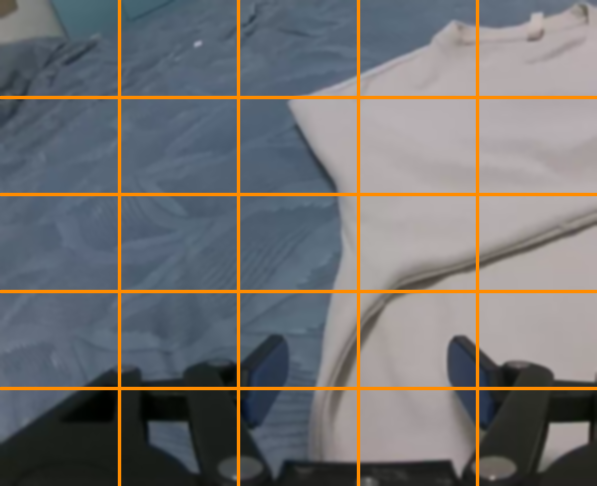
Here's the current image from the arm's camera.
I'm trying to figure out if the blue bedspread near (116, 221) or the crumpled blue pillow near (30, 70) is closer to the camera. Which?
the blue bedspread
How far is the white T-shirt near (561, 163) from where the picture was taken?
approximately 21.1 cm
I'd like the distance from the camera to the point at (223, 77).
approximately 47.6 cm
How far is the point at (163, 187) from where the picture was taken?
approximately 34.8 cm
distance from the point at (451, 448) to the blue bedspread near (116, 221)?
approximately 30.4 cm
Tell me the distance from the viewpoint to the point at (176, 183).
approximately 34.4 cm
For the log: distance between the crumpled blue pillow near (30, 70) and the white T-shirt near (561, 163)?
approximately 118.9 cm
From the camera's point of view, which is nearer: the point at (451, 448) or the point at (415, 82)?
the point at (451, 448)
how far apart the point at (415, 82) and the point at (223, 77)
approximately 24.9 cm
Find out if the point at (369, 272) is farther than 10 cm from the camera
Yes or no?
yes
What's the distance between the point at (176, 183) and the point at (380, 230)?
approximately 19.5 cm
